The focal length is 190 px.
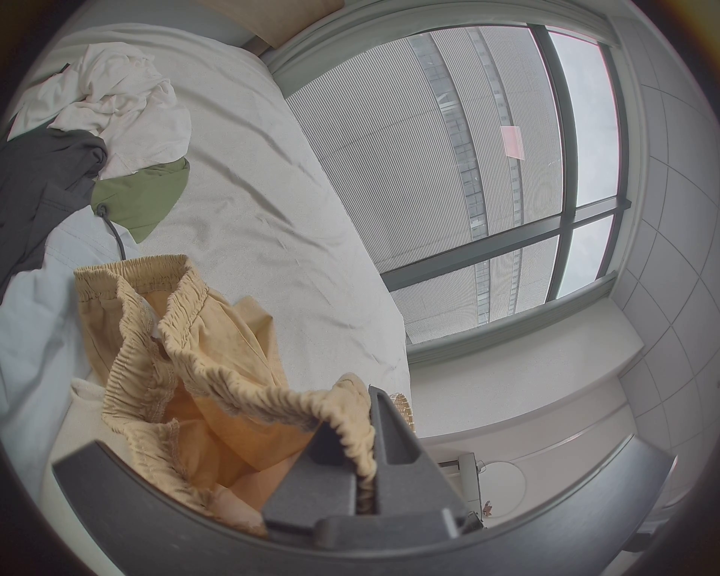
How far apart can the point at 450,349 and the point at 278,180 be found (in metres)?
1.961

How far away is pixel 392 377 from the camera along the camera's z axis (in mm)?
864

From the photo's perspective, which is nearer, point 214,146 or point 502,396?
point 214,146

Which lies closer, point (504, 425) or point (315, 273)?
point (315, 273)

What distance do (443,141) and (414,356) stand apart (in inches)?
72.47

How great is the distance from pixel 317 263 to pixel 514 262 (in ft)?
5.393

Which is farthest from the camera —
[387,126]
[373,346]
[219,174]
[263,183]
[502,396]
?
[502,396]

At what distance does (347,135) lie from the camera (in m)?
0.944

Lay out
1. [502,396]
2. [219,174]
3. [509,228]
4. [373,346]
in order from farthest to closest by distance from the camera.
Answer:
[502,396] > [509,228] > [373,346] > [219,174]

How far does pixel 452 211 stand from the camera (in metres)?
1.237

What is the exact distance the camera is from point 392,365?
36.61 inches

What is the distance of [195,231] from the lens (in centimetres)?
22.8

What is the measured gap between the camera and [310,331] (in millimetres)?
423

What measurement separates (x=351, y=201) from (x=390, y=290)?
70.7 centimetres

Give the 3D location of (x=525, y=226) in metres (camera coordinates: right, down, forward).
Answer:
(1.270, -0.475, 1.176)

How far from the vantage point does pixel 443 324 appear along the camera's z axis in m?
1.811

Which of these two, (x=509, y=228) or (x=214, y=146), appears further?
(x=509, y=228)

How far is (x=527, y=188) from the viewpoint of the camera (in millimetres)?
1051

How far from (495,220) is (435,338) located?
49.55 inches

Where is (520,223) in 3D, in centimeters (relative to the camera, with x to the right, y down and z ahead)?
(125.8, -50.9, 121.8)

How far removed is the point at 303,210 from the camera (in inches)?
21.95

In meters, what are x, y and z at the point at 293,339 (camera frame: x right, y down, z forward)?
(-0.131, 0.101, 0.365)

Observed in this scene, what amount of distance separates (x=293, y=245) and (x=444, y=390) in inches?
77.47
